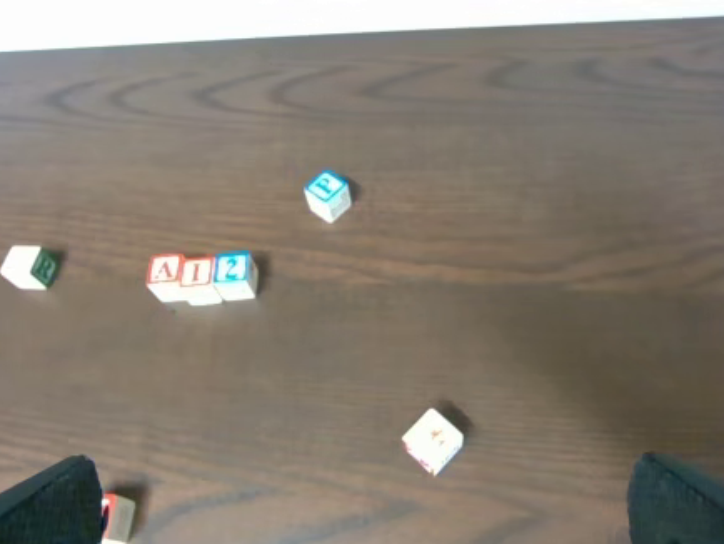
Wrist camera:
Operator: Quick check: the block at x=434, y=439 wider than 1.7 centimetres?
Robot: yes
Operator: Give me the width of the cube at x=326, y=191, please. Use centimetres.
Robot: 3.9 centimetres
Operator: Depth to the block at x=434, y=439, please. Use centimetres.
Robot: 36.8 centimetres
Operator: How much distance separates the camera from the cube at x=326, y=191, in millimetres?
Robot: 489 millimetres
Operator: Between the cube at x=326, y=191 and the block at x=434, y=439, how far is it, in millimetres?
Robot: 241 millimetres
